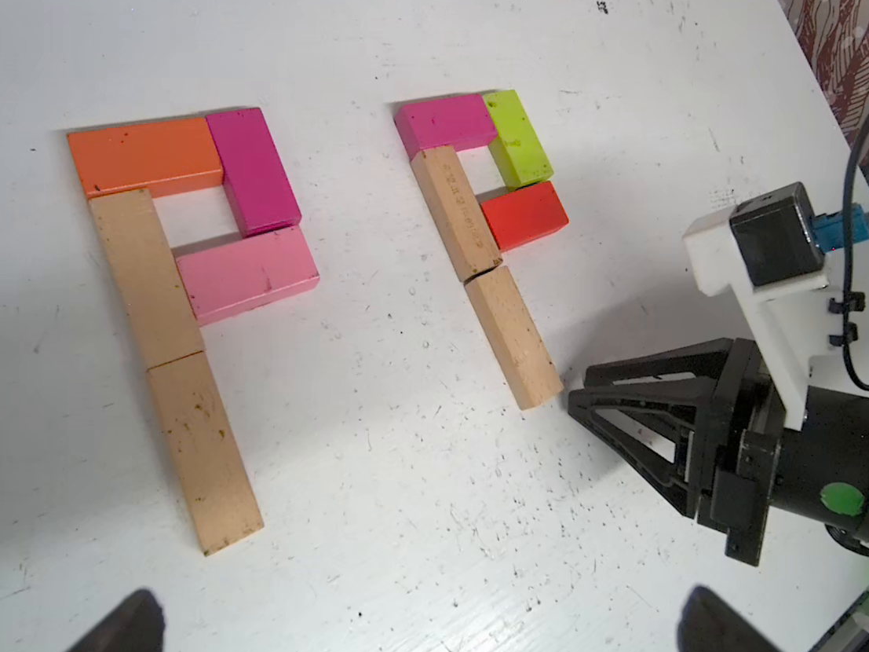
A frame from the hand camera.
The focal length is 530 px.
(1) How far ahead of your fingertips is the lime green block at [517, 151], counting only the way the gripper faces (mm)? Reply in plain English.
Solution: Ignoring sideways offset, the lime green block at [517, 151] is ahead of the fingertips along the gripper's axis by 285 mm.
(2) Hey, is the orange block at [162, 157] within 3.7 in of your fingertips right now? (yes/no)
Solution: no
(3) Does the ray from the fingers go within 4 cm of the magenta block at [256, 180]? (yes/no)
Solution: no
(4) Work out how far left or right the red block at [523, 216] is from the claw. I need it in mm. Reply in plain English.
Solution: Relative to the jaws, the side-to-side position of the red block at [523, 216] is 65 mm right.
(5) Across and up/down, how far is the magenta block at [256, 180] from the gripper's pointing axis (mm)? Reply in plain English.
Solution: The sideways and vertical offset from the gripper's axis to the magenta block at [256, 180] is 79 mm left and 25 mm up.
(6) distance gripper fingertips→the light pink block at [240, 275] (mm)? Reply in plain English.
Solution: The straight-line distance between the gripper tips and the light pink block at [240, 275] is 183 mm.
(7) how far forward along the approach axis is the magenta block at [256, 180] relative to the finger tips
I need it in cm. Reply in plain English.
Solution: The along-axis distance from the fingertips to the magenta block at [256, 180] works out to 19.8 cm.
